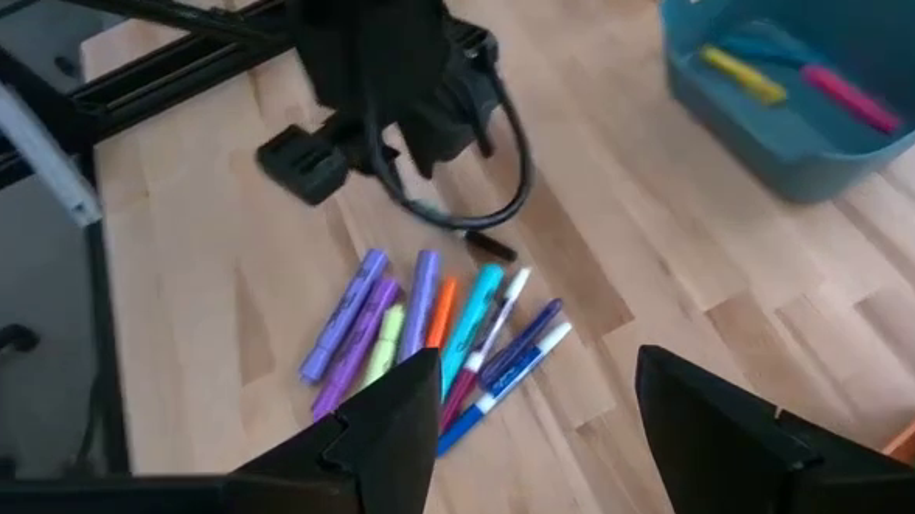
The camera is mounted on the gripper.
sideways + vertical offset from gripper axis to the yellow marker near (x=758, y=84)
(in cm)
21.3 right and 6.3 up
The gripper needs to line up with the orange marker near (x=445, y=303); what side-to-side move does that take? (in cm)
5.2 left
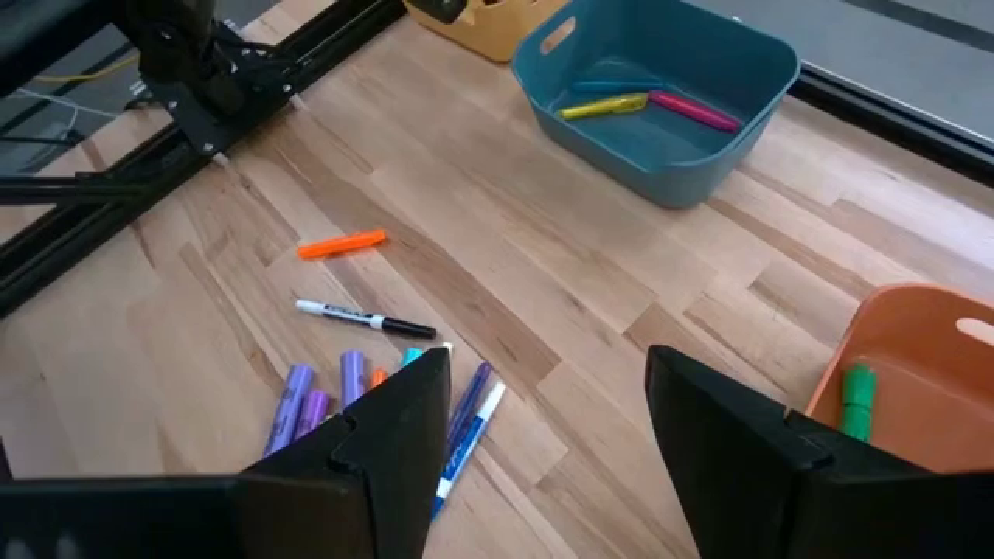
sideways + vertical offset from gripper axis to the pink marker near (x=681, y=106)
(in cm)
14.9 right and 4.4 up
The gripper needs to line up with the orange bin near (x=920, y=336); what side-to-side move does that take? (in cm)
24.8 right
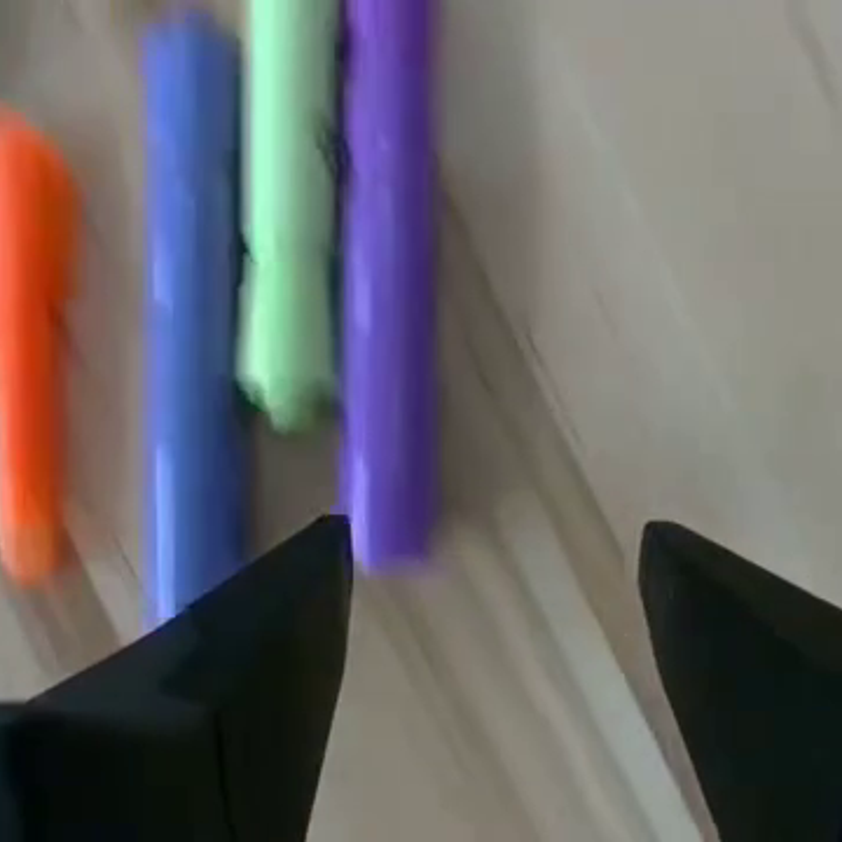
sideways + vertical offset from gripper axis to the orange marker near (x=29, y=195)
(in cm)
9.0 left and 4.8 up
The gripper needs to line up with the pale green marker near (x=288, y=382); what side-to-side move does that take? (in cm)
3.8 left
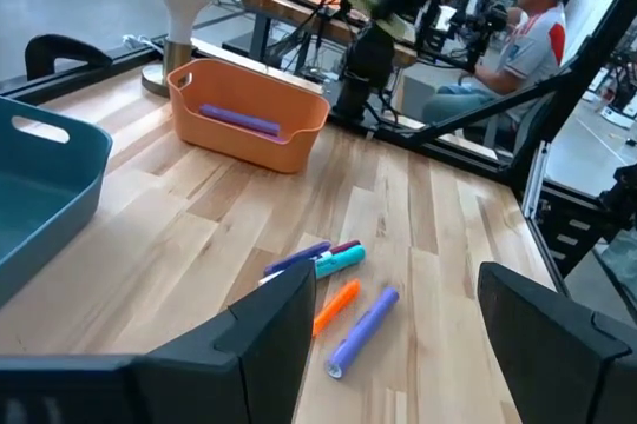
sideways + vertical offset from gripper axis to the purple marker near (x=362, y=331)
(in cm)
1.7 left and 16.5 down
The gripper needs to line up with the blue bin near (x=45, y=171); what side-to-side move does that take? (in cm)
32.2 left
